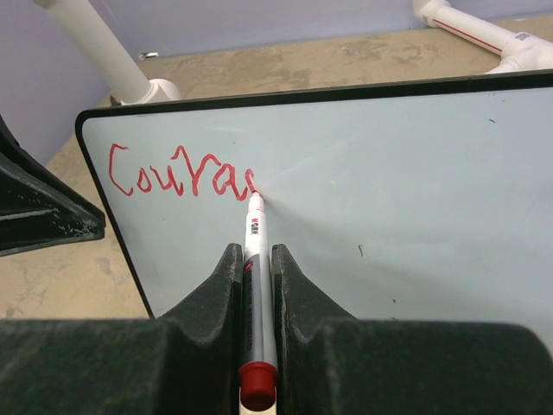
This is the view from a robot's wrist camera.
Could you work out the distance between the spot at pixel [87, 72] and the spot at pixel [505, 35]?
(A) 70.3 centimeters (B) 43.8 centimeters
A

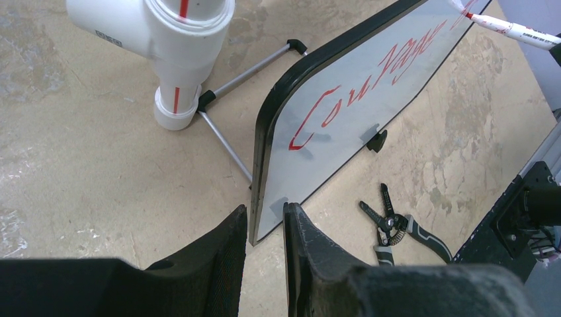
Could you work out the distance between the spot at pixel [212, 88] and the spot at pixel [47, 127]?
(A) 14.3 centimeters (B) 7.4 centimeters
A

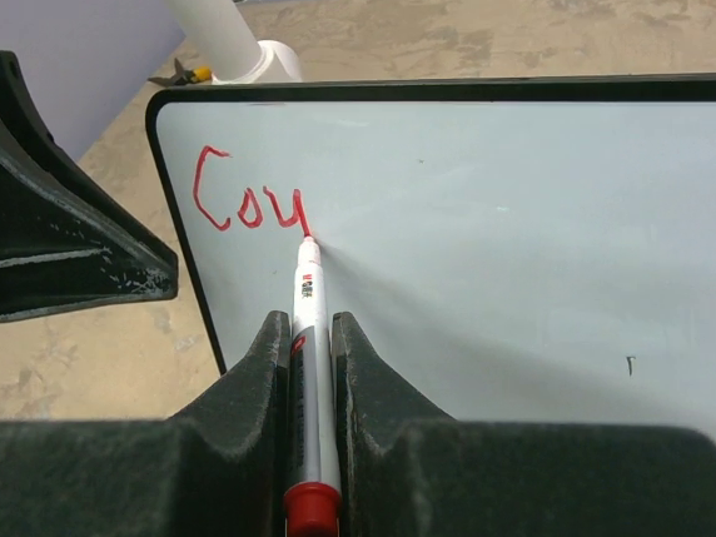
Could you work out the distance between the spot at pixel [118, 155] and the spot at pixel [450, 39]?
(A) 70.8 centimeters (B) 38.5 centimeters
B

